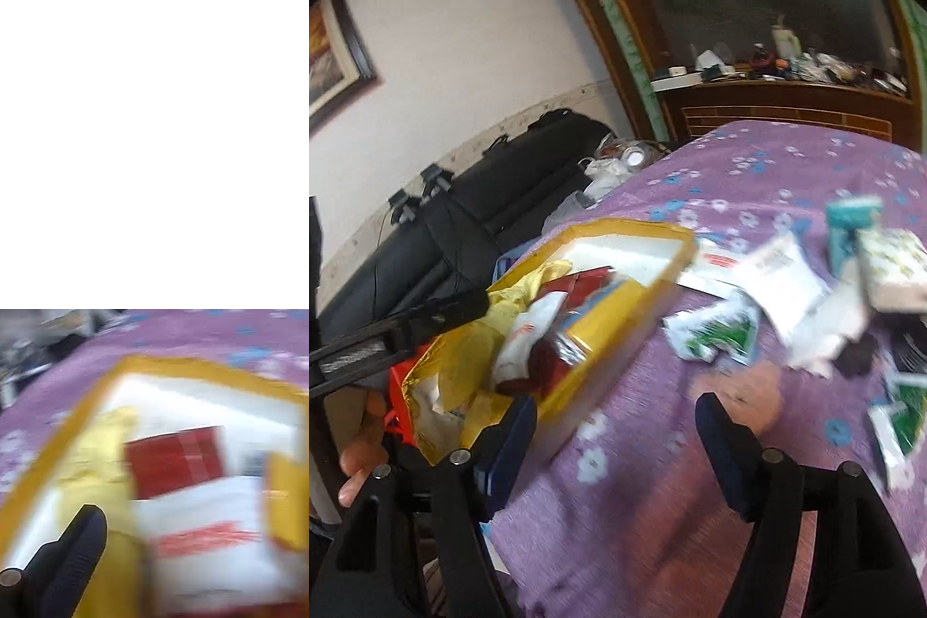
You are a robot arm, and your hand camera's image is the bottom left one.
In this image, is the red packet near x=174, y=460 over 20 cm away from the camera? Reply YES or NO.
YES

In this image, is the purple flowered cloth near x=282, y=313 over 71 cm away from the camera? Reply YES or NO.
NO

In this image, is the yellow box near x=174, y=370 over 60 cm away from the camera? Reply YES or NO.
NO

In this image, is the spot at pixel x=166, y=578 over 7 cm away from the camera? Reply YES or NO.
YES

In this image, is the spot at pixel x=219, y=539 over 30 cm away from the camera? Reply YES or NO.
NO

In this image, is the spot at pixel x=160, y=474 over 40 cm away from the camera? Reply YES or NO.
NO

